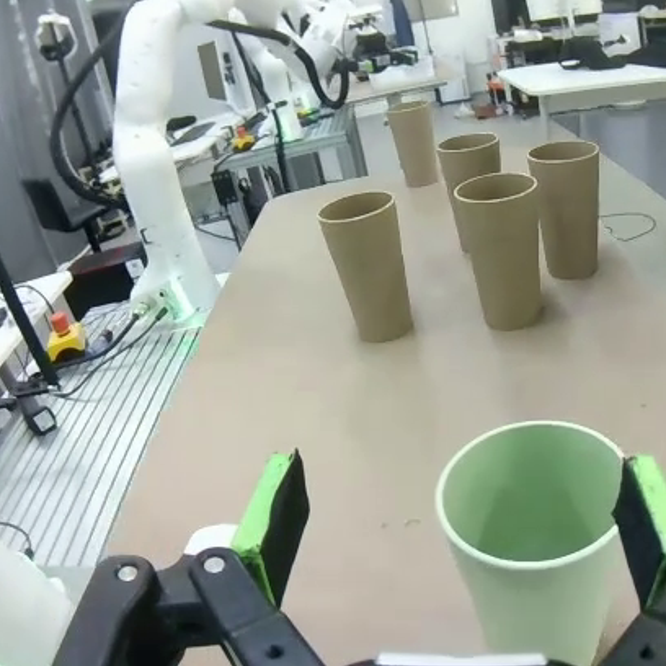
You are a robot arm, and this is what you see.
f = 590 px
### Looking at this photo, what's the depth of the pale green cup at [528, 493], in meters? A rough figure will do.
It's roughly 0.30 meters from the lens.

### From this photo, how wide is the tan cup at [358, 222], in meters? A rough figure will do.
It's about 0.07 meters across.

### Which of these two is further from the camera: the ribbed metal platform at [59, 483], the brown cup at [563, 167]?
Looks like the ribbed metal platform.

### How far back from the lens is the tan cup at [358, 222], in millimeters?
604 millimeters or so.

